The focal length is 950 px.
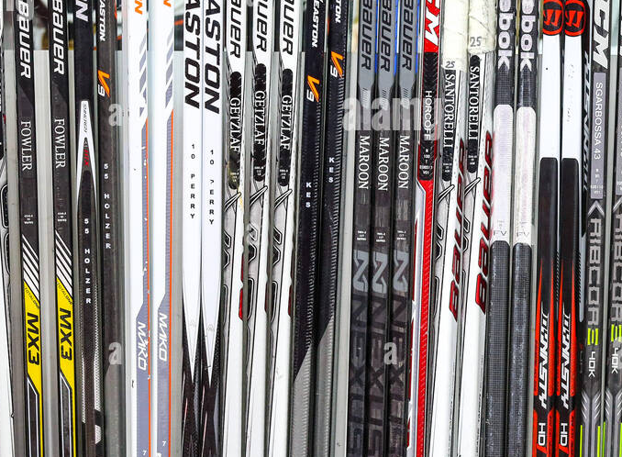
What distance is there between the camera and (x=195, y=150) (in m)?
1.94

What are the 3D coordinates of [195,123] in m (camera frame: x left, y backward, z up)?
(0.23, -1.93, 0.21)

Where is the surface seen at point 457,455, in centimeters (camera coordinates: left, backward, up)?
(-31, -202, -48)

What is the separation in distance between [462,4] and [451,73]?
5.6 inches

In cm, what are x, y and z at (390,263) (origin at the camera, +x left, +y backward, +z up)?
(-16, -196, -7)

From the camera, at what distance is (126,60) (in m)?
1.93

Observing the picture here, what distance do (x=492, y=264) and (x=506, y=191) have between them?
0.16 metres

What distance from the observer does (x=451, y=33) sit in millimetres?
1866

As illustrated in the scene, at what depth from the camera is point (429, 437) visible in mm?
2002

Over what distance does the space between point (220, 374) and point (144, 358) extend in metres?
0.16

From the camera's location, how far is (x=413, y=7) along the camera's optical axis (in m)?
1.87

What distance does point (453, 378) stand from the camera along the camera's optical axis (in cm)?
199

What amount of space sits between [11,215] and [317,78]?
2.27 ft

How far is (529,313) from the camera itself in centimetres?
195

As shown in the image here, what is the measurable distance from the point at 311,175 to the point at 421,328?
1.30 ft

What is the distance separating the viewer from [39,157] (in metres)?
2.01

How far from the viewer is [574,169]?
1.89m

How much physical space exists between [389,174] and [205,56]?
0.44 metres
